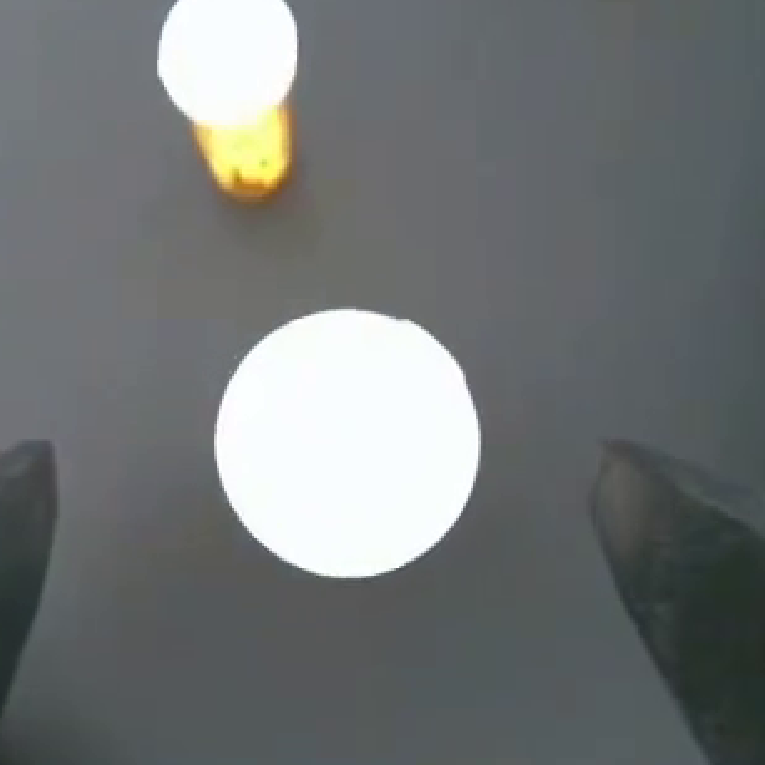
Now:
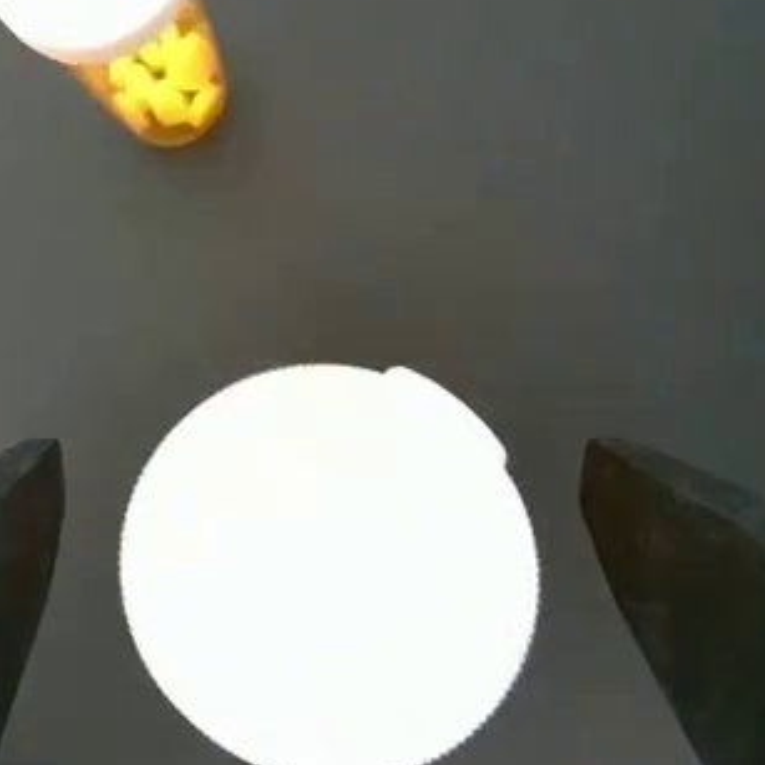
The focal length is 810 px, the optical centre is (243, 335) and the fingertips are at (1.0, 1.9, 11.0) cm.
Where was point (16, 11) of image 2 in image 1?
[181, 86]
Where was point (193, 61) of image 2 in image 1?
[272, 140]
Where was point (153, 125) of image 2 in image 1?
[237, 182]
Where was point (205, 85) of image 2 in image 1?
[277, 159]
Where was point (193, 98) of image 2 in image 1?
[266, 166]
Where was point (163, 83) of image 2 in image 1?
[249, 153]
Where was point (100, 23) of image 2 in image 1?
[230, 105]
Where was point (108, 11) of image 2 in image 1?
[238, 95]
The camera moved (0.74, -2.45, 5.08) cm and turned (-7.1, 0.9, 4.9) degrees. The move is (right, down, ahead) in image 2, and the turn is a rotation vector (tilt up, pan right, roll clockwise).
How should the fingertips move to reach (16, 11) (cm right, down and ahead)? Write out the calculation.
Same point in image 1: (181, 86)
Lens distortion: small
With the camera's turn undone = (181, 86) rotated by (7.1, -0.9, -4.9) degrees = (138, -22)
Disparity in x = 138 - 16 = 122 px
Pixels from centre = 138 - 243 = -105 px
Depth = (focal length * move right - pixels from centre * move ahead) / disparity = (810 * 0.74 - (-105) * 5.08) / 122 = (599.4 - (-533.4)) / 122 = 1132.8 / 122 = 9.3 cm
Right of the camera = (x - centre x) * depth / focal length = (16 - 243) * 9.3 / 810 = -2.6 cm
Down from the camera = (y - centre y) * depth / focal length = (11 - 335) * 9.3 / 810 = -3.7 cm
Offset = (right, down, depth) - fingertips = (-2.6, -3.7, 9.3) - (1.0, 1.9, 11.0) = (-3.6, -5.6, -1.7) cm
Would the fingertips close on that exact spot? no
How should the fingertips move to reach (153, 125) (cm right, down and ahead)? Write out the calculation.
Same point in image 1: (237, 182)
Lens distortion: small
With the camera's turn undone = (237, 182) rotated by (7.1, -0.9, -4.9) degrees = (206, 77)
Disparity in x = 206 - 153 = 53 px
Pixels from centre = 206 - 243 = -37 px
Depth = (focal length * move right - pixels from centre * move ahead) / disparity = (810 * 0.74 - (-37) * 5.08) / 53 = (599.4 - (-187.96)) / 53 = 787.36 / 53 = 14.9 cm
Right of the camera = (x - centre x) * depth / focal length = (153 - 243) * 14.9 / 810 = -1.7 cm
Down from the camera = (y - centre y) * depth / focal length = (125 - 335) * 14.9 / 810 = -3.9 cm
Offset = (right, down, depth) - fingertips = (-1.7, -3.9, 14.9) - (1.0, 1.9, 11.0) = (-2.7, -5.8, 3.9) cm
Would the fingertips close on that exact spot? no
